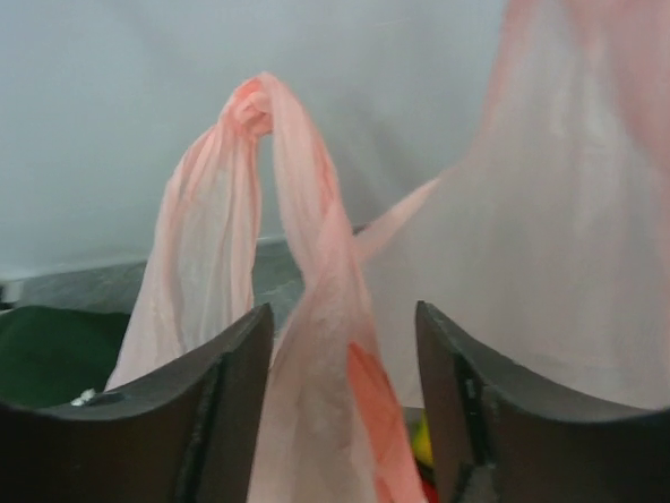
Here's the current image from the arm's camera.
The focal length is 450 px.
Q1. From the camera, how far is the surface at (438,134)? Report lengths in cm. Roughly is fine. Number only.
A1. 28

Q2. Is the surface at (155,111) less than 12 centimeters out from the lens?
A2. No.

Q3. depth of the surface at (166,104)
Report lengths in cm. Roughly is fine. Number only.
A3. 24

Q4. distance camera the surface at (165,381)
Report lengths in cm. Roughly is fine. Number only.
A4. 8

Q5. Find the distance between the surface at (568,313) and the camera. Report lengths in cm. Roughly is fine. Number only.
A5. 29

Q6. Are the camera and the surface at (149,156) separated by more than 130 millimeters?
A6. Yes.

